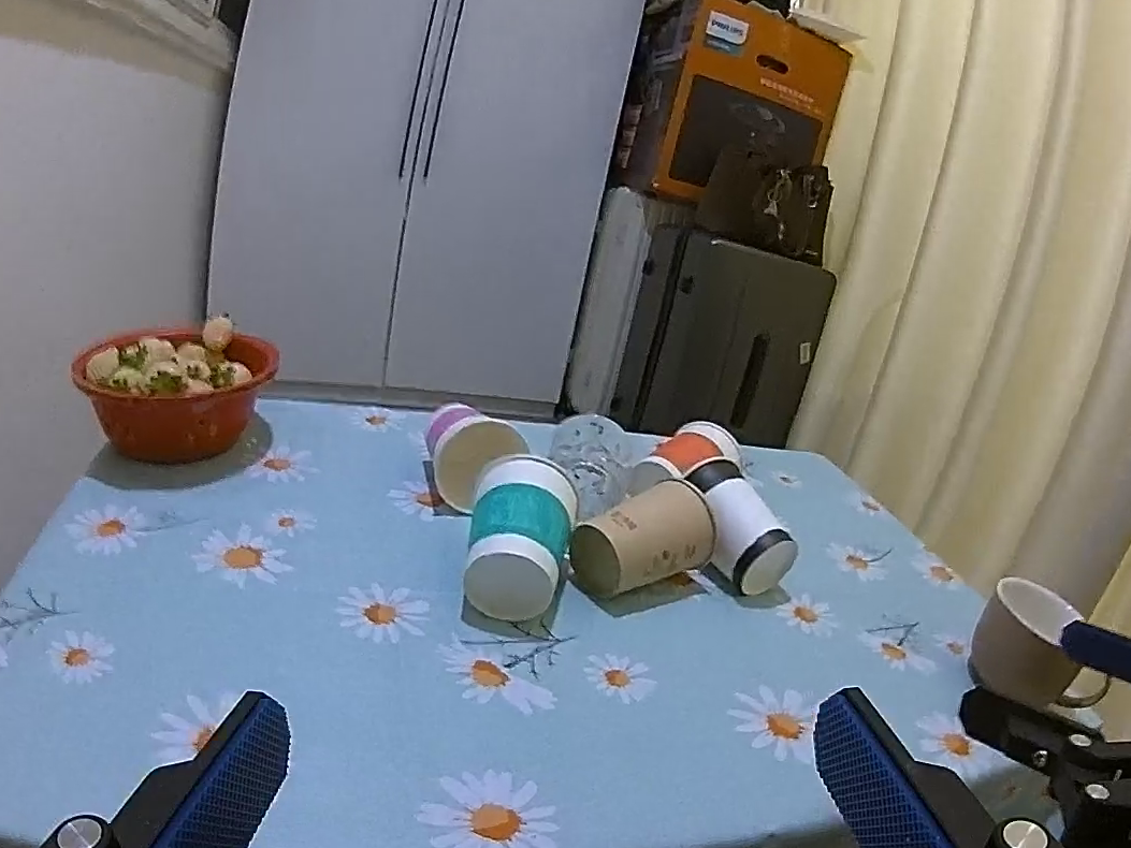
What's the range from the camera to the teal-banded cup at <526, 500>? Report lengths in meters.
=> about 0.409 m
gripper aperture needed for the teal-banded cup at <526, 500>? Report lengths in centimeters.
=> about 5.9 cm
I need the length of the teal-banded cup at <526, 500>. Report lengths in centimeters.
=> about 11.0 cm
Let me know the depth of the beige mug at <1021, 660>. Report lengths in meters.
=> about 0.386 m
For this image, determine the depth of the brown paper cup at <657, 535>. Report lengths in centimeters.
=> about 43.3 cm
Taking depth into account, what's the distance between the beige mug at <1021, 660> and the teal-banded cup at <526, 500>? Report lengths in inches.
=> about 14.7 in
